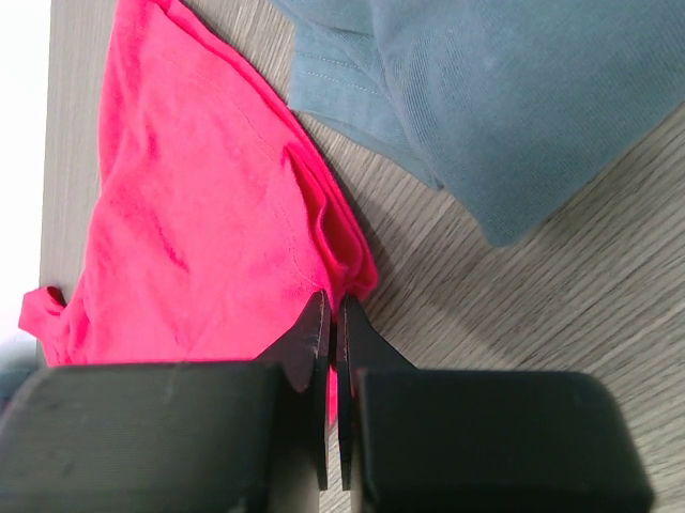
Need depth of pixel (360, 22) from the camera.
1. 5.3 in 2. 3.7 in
1
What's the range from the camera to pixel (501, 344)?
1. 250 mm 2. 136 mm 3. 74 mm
2
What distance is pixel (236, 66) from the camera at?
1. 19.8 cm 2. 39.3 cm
1
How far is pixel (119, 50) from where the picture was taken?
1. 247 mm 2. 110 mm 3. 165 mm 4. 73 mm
1
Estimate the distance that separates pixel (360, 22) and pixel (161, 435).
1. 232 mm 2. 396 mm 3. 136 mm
3
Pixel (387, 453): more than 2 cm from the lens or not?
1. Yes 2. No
1
